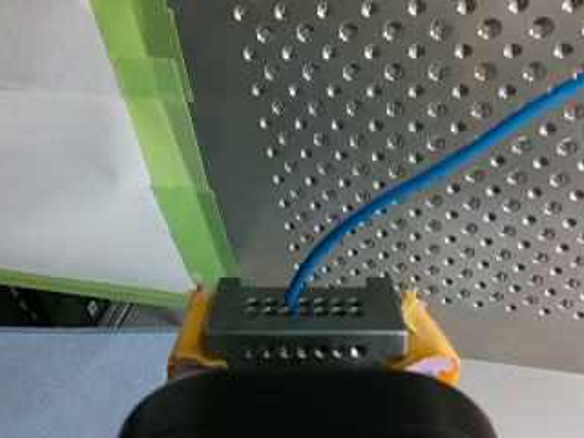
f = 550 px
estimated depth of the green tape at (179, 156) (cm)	33.9
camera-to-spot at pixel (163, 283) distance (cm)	45.2
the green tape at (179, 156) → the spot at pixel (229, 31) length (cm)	9.5
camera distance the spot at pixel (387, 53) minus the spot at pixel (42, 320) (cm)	-64.6
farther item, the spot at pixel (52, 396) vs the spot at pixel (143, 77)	spot at pixel (52, 396)
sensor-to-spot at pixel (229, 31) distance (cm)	26.9
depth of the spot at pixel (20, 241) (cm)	46.7
